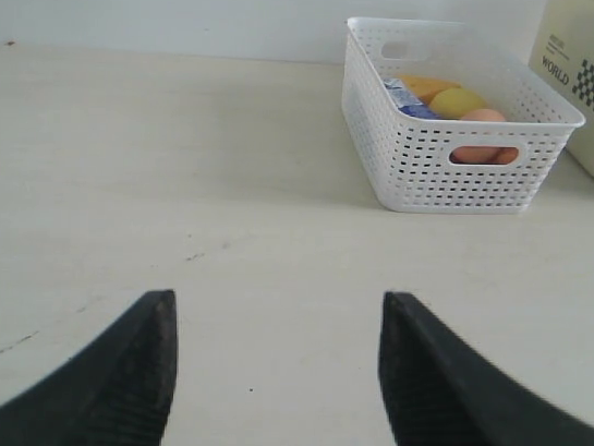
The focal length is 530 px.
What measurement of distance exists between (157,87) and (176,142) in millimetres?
113

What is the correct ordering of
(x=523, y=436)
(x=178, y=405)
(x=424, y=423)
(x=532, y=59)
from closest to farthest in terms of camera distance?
(x=523, y=436)
(x=424, y=423)
(x=178, y=405)
(x=532, y=59)

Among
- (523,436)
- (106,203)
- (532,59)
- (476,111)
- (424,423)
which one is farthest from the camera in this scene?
(532,59)

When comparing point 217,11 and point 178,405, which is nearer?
point 178,405

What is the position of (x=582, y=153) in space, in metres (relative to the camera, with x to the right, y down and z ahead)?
(0.268, -0.066, 0.516)

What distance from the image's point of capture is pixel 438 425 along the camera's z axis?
0.088 meters

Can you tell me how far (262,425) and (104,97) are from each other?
15.14 inches

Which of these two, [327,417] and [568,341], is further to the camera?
[568,341]

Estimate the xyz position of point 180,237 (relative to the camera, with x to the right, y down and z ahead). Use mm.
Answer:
(-85, 10, 389)

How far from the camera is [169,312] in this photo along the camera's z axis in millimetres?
108

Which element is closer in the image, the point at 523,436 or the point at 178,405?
the point at 523,436

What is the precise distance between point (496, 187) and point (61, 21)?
50.5cm

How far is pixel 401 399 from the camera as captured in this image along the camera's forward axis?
0.349 ft

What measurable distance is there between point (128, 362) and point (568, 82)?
0.551 metres

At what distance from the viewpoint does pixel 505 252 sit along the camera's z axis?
0.413 m

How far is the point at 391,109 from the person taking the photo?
15.64 inches

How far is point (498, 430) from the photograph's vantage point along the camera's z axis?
0.071 meters

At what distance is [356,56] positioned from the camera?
492 millimetres

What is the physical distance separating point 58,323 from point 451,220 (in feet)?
0.971

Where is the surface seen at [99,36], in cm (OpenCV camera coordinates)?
(-23.3, -22.0, 61.7)

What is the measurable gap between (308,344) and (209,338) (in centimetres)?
5.9

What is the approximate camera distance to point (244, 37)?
2.070 feet

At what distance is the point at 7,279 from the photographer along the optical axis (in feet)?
1.122
